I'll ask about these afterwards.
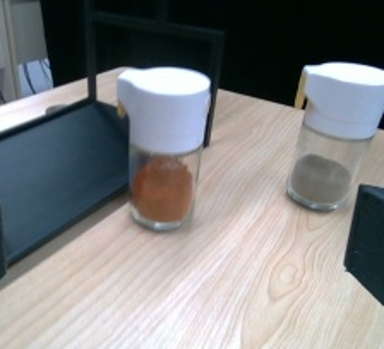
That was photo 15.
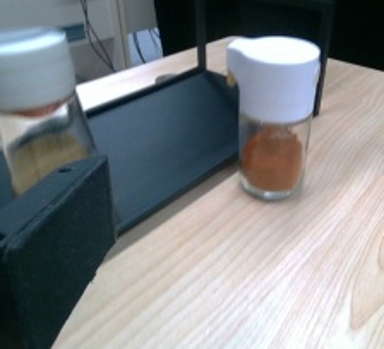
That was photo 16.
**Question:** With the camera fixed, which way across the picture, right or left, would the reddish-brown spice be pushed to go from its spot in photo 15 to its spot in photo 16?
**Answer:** right

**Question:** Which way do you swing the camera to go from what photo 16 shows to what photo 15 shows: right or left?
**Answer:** right

